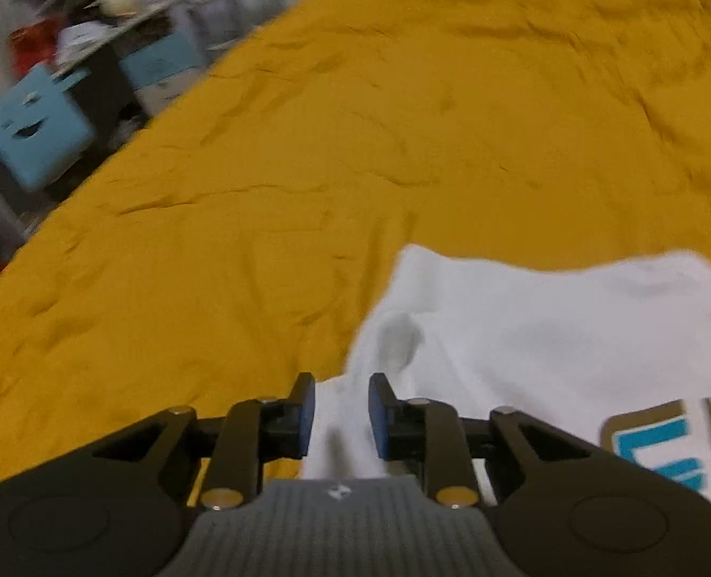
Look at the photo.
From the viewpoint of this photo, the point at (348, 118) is 42.5 cm away.
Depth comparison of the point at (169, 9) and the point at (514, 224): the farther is the point at (169, 9).
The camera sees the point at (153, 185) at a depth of 43.8 cm.
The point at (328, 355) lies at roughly 23.4 cm from the camera.
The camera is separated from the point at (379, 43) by 60.2 cm.
